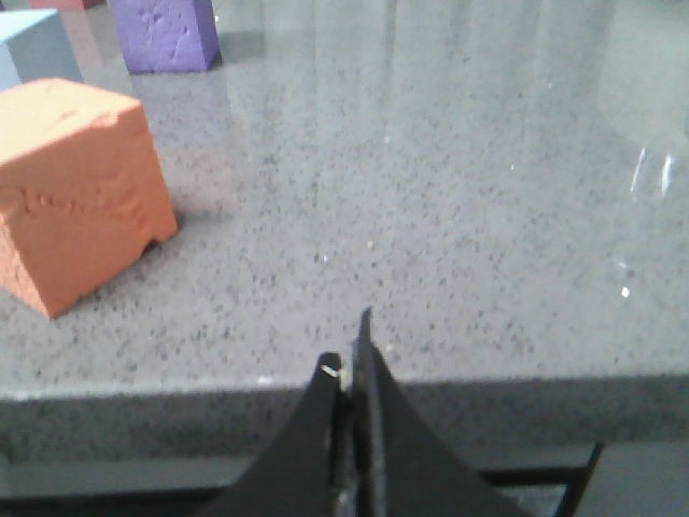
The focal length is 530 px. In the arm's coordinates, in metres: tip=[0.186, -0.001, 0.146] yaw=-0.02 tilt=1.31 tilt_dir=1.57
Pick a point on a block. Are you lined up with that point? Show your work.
Block: at (84, 199)
Going straight down, the gripper lands at: (365, 492)
Offset right in the picture ≈ -0.095 m
Offset up in the picture ≈ 0.088 m
Picture right, in the arm's axes = (cos(yaw), sin(yaw)) = (cos(-0.02), sin(-0.02)) = (1.000, -0.020)
Picture up, in the arm's axes = (-sin(yaw), cos(yaw)) = (0.020, 1.000)
Move = offset right × picture right + offset up × picture up = -0.095 × (1.000, -0.020) + 0.088 × (0.020, 1.000) = (-0.093, 0.090) m
Target = tip + move = (0.186, -0.001) + (-0.093, 0.090) = (0.093, 0.089) m
Distance to move = √((-0.093)² + 0.090²) = 0.129 m
Lined up (within 0.02 m)? 0.129 ≥ 0.02, so no
